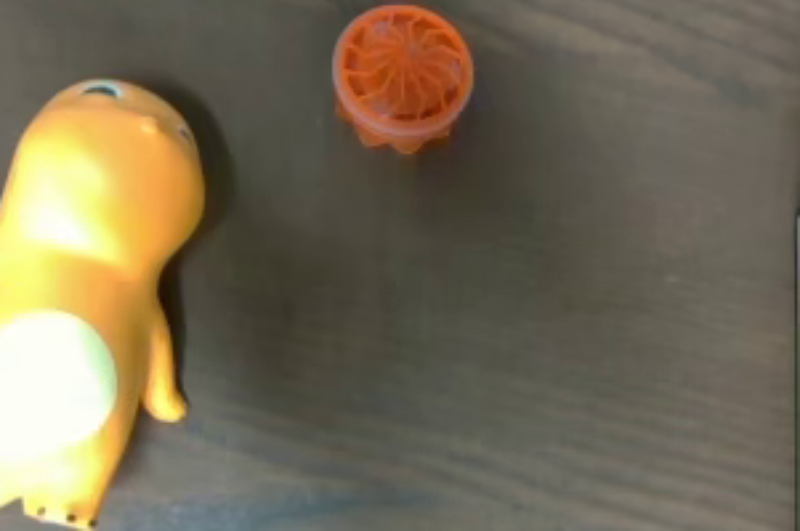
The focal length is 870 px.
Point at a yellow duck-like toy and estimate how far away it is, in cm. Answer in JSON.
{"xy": [38, 362], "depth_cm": 24.1}
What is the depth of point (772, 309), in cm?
34.2
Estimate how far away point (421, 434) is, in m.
0.32
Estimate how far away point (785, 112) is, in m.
0.36
